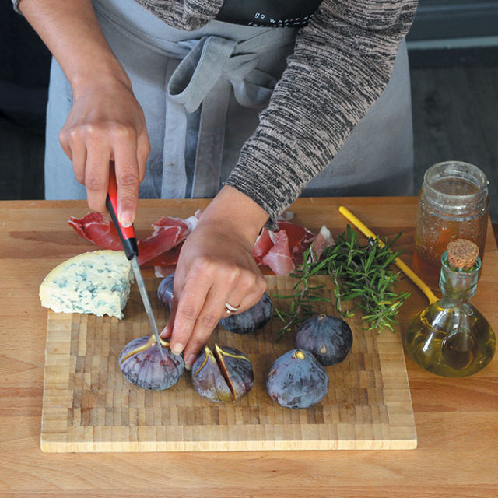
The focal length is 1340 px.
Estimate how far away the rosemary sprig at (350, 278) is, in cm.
132.3
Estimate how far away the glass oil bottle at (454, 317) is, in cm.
125.4
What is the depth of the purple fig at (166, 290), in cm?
131.3
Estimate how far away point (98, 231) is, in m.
1.406
